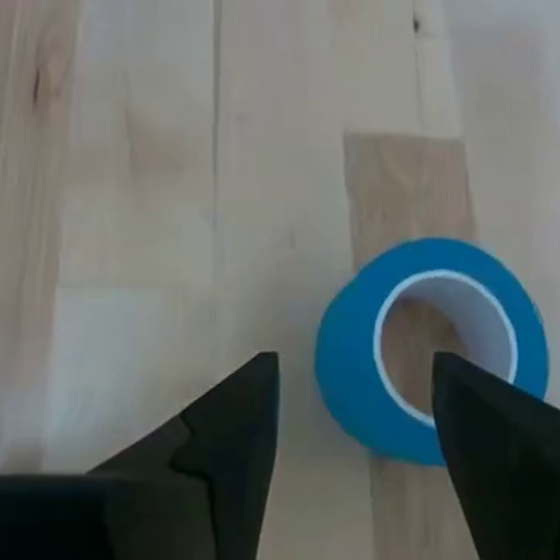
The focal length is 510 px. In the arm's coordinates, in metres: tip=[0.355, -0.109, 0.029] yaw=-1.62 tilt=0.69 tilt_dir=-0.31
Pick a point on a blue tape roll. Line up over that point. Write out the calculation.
Blue tape roll: pixel (439, 271)
Going straight down, the gripper lands at: (331, 386)
Error right in the picture ≈ 0.029 m
Error up in the picture ≈ 0.031 m
Picture right, in the arm's axes = (cos(yaw), sin(yaw)) = (cos(-1.62), sin(-1.62)) = (-0.049, -0.999)
Picture up, in the arm's axes = (-sin(yaw), cos(yaw)) = (0.999, -0.049)
Move = error right × picture right + error up × picture up = 0.029 × (-0.049, -0.999) + 0.031 × (0.999, -0.049) = (0.030, -0.030) m
New position = tip + move = (0.355, -0.109) + (0.030, -0.030) = (0.385, -0.139) m
Length of the move = √(0.030² + (-0.030)²) = 0.042 m
Lined up to begin with (within 0.02 m)? 0.042 ≥ 0.02, so no
